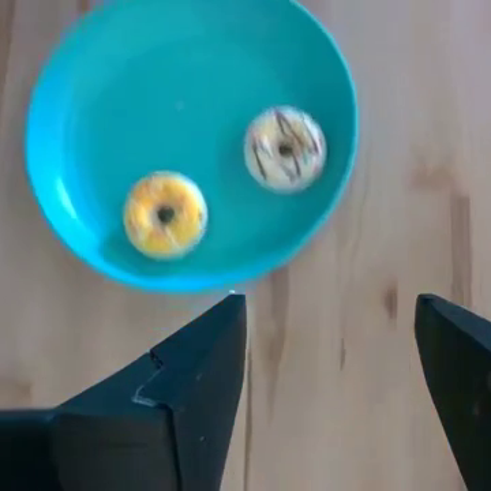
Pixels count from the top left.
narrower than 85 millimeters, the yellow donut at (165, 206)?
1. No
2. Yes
2
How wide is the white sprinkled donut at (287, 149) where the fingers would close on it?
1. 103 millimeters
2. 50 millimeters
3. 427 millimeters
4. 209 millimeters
2
